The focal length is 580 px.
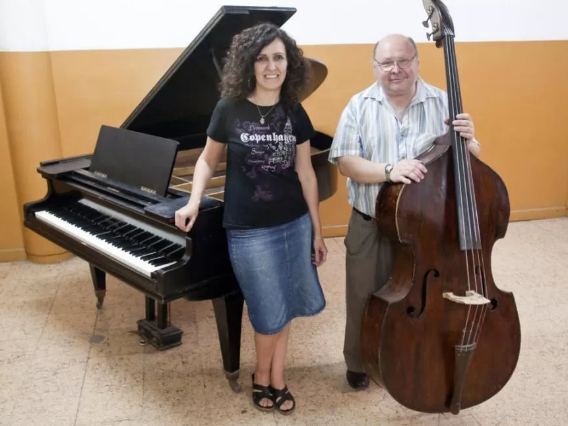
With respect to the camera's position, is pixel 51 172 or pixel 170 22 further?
pixel 170 22

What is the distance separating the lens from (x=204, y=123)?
3.04 meters

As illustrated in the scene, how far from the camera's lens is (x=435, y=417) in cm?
227

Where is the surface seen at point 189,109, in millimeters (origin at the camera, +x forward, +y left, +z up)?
(2846, 463, 504)

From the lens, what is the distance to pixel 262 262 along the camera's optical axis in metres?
2.08

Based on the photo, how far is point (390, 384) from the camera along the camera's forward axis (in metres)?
1.87

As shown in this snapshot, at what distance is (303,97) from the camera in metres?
2.78

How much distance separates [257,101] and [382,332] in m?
0.88

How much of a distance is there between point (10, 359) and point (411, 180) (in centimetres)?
208

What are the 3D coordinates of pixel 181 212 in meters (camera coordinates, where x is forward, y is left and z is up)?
(2.00, 0.35, 0.00)

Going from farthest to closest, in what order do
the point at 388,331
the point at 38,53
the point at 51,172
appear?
the point at 38,53, the point at 51,172, the point at 388,331

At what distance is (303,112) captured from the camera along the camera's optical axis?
6.78 ft

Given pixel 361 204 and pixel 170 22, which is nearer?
pixel 361 204

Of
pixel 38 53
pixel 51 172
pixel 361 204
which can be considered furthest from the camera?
pixel 38 53

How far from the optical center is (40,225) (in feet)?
8.98

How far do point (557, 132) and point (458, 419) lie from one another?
2988 mm

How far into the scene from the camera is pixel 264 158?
78.9 inches

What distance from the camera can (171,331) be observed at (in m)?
2.81

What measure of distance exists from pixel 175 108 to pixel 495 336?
1.75 meters

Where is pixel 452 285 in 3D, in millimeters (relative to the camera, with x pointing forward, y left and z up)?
(1863, -543, -232)

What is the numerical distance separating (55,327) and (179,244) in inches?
50.1

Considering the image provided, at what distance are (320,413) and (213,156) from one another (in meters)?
1.10

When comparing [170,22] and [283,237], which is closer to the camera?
[283,237]
